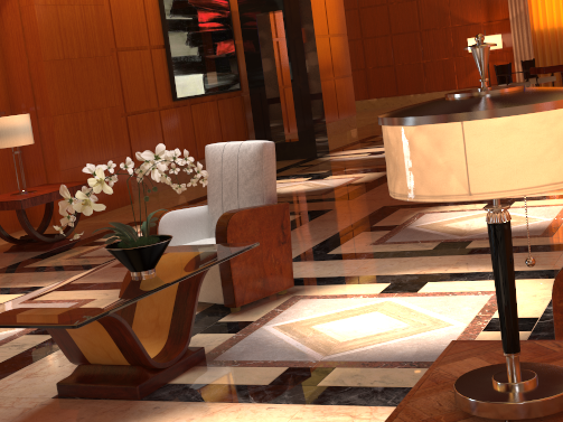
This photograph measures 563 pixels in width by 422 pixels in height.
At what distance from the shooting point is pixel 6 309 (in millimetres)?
4437

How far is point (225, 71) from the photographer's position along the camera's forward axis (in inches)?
576

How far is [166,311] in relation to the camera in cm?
500

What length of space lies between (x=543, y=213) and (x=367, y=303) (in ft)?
8.86

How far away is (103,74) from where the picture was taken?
1160 centimetres

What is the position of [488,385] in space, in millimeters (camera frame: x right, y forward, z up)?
(451, 2163, -380)

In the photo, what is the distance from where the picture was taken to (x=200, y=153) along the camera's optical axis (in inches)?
548

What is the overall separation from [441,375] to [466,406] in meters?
0.32

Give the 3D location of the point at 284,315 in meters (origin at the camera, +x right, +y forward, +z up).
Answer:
(0.02, 5.69, -0.60)

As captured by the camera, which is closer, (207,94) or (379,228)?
(379,228)

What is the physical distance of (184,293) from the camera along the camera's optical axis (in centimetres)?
499

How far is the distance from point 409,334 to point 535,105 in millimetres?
3228

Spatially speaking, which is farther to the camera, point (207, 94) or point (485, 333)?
point (207, 94)

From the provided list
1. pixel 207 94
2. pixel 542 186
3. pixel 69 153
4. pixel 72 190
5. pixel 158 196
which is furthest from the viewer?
pixel 207 94

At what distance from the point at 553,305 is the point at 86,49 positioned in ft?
28.4

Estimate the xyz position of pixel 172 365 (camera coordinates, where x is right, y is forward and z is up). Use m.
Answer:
(-0.52, 4.75, -0.74)

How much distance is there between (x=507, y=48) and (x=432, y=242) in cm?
1859

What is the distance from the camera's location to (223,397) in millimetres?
4377

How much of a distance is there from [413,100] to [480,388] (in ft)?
79.6

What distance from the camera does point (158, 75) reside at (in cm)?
1301

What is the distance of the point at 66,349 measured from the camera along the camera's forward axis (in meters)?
4.73

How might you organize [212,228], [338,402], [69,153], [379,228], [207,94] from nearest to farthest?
[338,402], [212,228], [379,228], [69,153], [207,94]

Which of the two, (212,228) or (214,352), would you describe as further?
(212,228)
